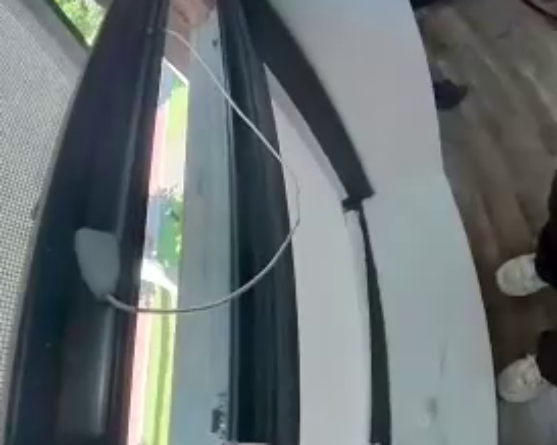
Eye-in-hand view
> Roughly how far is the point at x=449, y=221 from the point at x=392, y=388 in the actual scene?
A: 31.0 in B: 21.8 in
B: 21.8 in
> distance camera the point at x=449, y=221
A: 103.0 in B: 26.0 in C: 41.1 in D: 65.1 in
C: 41.1 in
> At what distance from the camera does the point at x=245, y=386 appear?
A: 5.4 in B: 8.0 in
B: 8.0 in
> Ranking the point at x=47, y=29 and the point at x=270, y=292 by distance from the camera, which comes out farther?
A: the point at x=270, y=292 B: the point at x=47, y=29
B: the point at x=47, y=29
